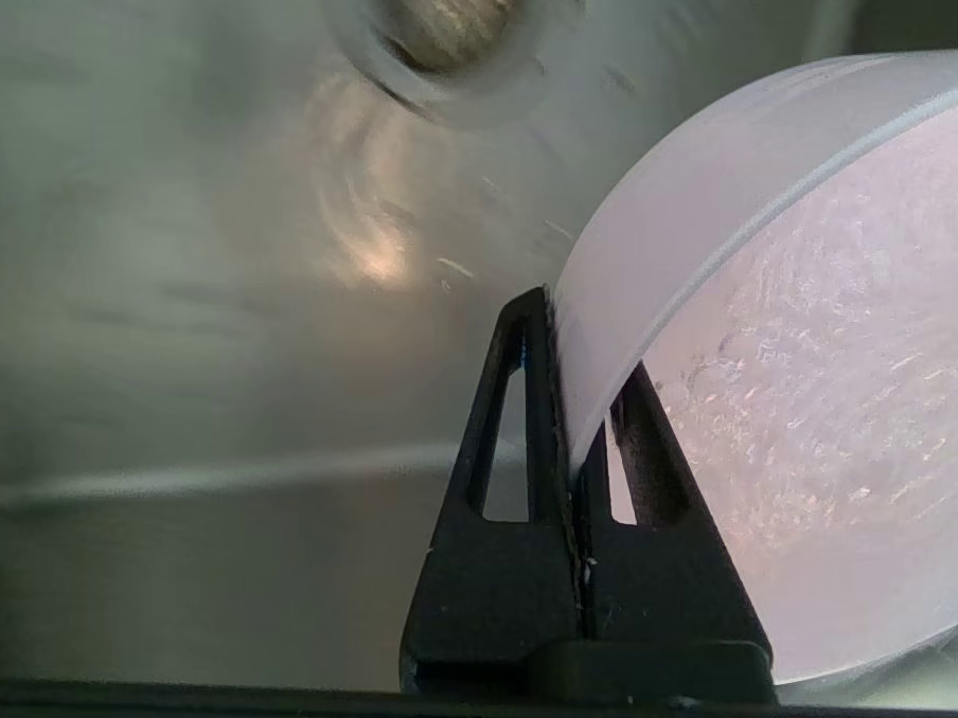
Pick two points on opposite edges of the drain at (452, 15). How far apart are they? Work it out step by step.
True span: about 6.8 cm
Edges: (383, 15), (515, 15)
Apparent span = 515 - 383 = 132 px
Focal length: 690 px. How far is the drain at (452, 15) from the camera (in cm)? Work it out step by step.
Depth = focal length * true span / apparent span = 690 * 6.8 / 132 = 35.5 cm
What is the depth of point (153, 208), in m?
0.33
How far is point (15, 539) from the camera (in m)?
0.34
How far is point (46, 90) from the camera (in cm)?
29.1
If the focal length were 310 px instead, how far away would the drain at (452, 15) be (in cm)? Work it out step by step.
Depth = focal length * true span / apparent span = 310 * 6.8 / 132 = 16.0 cm
